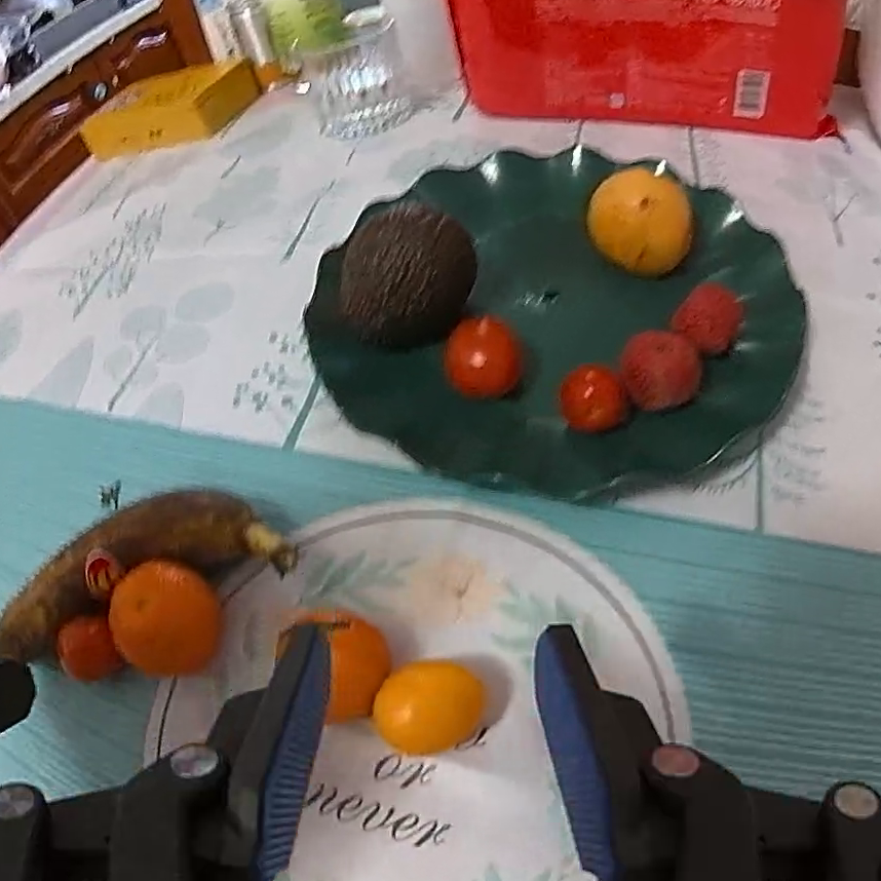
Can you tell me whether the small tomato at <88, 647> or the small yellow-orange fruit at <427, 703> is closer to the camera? small yellow-orange fruit
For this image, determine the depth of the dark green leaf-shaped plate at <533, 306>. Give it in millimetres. 299
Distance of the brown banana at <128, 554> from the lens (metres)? 0.235
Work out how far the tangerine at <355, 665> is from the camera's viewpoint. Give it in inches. 7.8
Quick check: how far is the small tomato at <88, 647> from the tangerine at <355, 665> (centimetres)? 12.0
